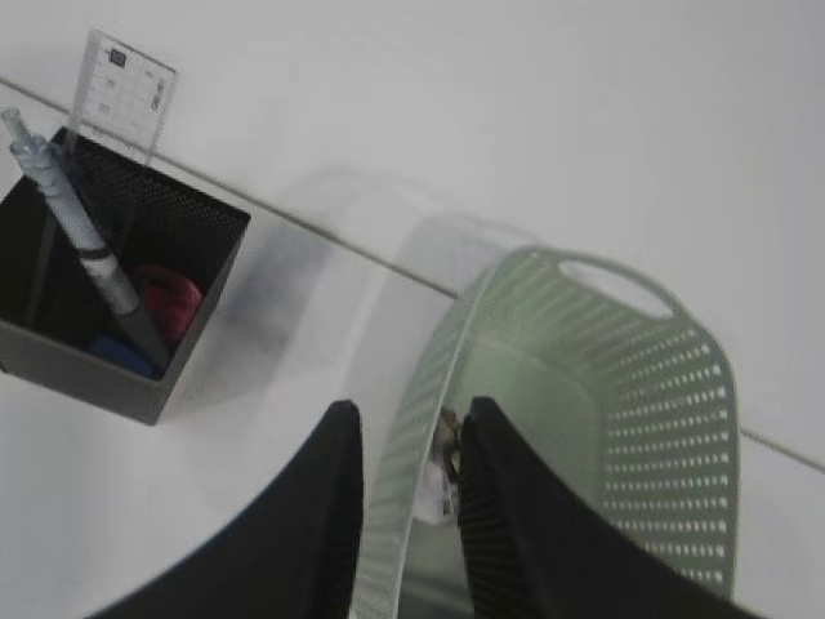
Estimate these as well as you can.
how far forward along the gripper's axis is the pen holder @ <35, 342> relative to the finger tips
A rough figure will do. 8 cm
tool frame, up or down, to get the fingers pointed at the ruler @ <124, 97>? up
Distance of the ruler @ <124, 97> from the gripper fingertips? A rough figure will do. 16 cm
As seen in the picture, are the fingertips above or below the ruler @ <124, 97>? below
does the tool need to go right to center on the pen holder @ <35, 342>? no
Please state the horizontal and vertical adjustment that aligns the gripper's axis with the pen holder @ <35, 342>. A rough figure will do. left 12 cm; down 3 cm
